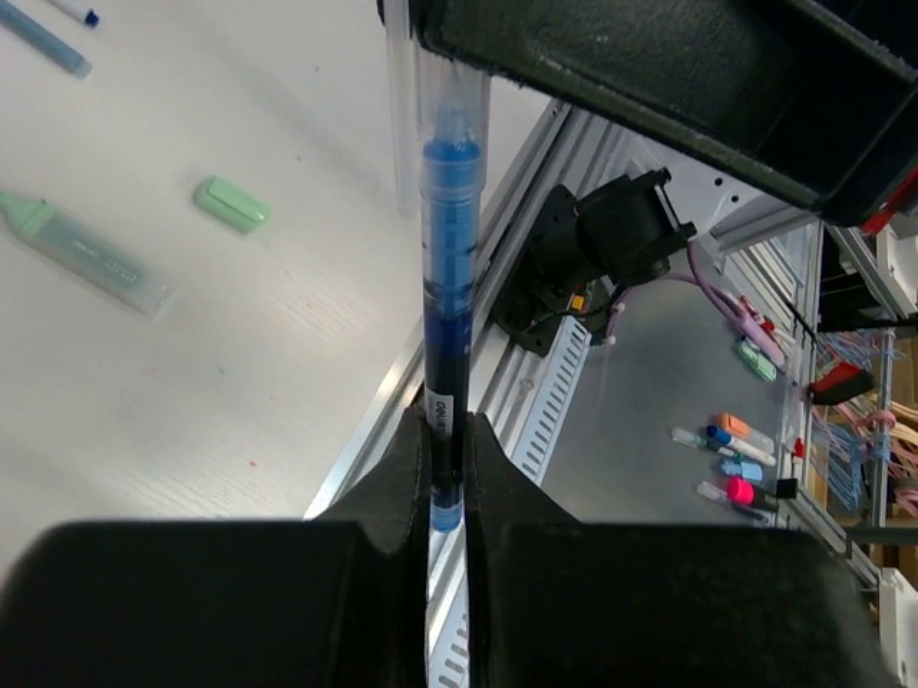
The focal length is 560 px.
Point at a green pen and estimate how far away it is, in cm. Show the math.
Pixel: (39, 225)
Opposite edges: (68, 269), (91, 232)
Apparent span = sqrt((91 - 68)**2 + (269 - 232)**2) = 44 px
Real span ~ 2.4 cm
Distance = focal length * real span / apparent span = 560 * 2.4 / 44 = 30.5 cm
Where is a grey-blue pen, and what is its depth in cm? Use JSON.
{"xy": [72, 60], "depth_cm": 33.8}
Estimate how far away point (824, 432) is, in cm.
203.0
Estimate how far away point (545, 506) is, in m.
0.088
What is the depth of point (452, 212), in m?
0.088
